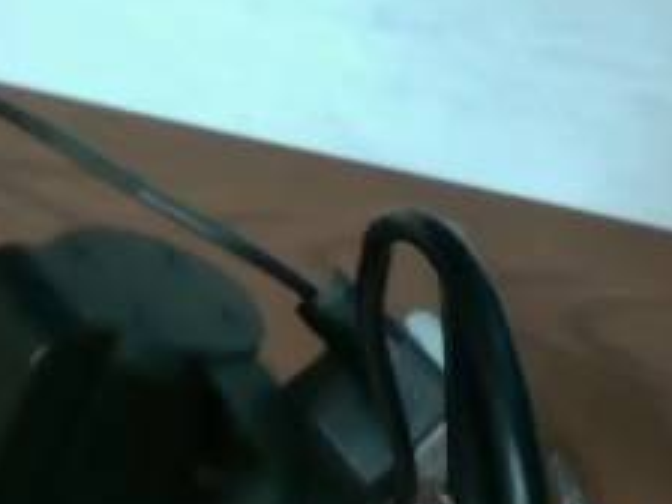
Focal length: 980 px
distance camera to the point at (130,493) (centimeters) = 24.6
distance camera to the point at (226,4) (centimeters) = 74.3
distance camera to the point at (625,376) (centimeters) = 64.1
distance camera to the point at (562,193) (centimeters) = 73.4
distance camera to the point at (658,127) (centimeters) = 65.4
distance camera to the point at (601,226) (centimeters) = 73.5
